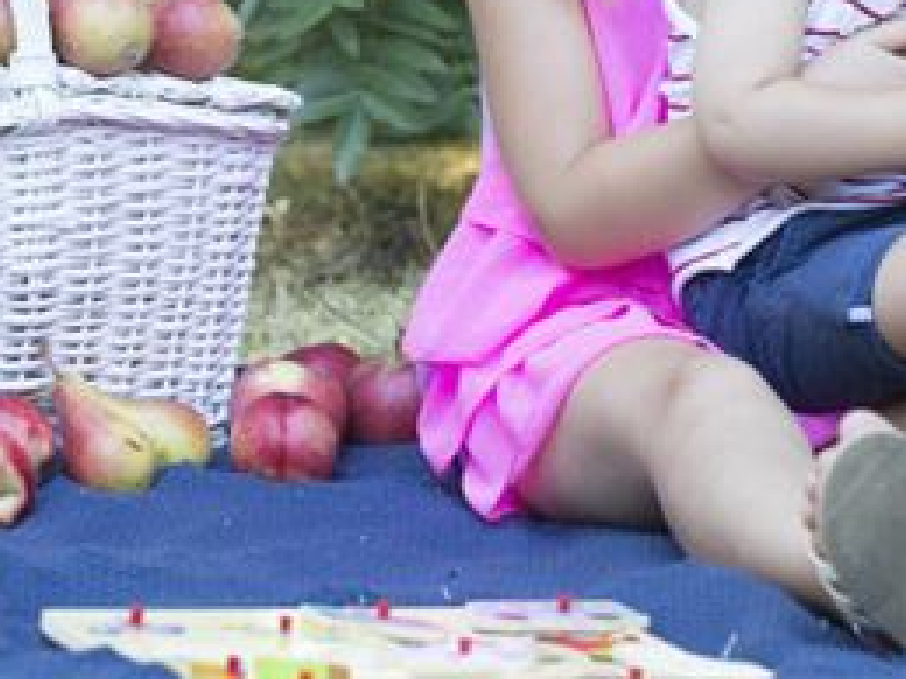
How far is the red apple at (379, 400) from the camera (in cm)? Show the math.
Edge pixels: (383, 356), (383, 444)
Real size ≈ 10.3 cm
Apparent size = 444 - 356 = 88 px
Focal length ≈ 3000 px
Depth = focal length · real size / apparent size = 3000 · 10.3 / 88 = 351.1 cm
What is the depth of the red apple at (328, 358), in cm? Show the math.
Edge pixels: (284, 353), (349, 379)
Real size ≈ 8.3 cm
Apparent size = √((349 - 284)² + (379 - 353)²) = 70 px
Depth = focal length · real size / apparent size = 3000 · 8.3 / 70 = 355.7 cm
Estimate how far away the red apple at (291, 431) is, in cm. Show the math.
Edge pixels: (229, 436), (341, 436)
Real size ≈ 12.0 cm
Apparent size = 341 - 229 = 112 px
Depth = focal length · real size / apparent size = 3000 · 12.0 / 112 = 321.4 cm
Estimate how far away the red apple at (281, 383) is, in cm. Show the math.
Edge pixels: (232, 389), (347, 396)
Real size ≈ 12.9 cm
Apparent size = √((347 - 232)² + (396 - 389)²) = 115 px
Depth = focal length · real size / apparent size = 3000 · 12.9 / 115 = 336.5 cm
